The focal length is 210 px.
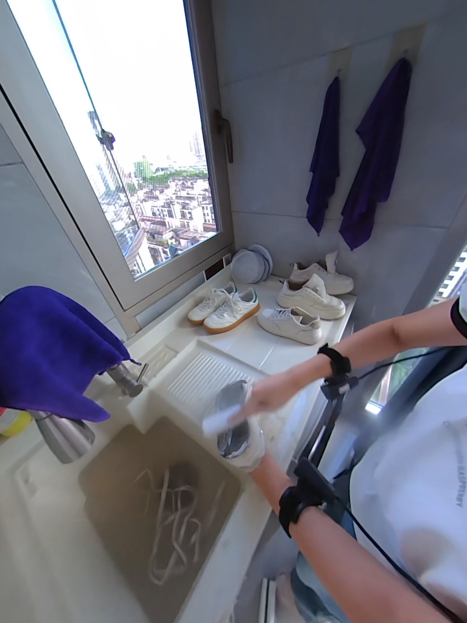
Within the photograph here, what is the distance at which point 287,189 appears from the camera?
0.91 meters

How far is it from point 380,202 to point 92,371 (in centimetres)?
87.0

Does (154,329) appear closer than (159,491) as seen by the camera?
No

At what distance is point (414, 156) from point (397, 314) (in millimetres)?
534

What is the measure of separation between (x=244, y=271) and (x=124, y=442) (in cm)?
86.6

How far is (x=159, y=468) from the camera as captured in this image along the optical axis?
2.560ft

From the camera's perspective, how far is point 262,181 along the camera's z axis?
910 mm

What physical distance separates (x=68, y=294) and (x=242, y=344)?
20.83 inches

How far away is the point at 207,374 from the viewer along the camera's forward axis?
2.215ft

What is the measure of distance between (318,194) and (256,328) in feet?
1.66

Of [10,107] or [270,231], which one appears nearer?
[10,107]

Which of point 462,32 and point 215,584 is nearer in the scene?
point 215,584

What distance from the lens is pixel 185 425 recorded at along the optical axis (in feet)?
2.20

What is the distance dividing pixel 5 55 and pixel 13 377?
54.4 centimetres

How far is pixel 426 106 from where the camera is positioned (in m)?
0.51

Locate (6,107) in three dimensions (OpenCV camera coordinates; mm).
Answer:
(-412, -370, 378)

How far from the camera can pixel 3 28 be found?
346 mm

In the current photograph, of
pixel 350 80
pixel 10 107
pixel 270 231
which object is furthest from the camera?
pixel 270 231

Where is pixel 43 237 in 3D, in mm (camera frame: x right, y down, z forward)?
(-432, -169, 474)

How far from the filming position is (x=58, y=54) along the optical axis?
80.1cm

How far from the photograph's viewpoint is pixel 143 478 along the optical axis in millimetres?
595

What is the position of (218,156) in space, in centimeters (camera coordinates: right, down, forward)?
(-5.8, -61.1, 82.2)

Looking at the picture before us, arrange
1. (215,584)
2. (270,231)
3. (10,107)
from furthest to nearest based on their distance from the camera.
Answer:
(270,231) → (10,107) → (215,584)
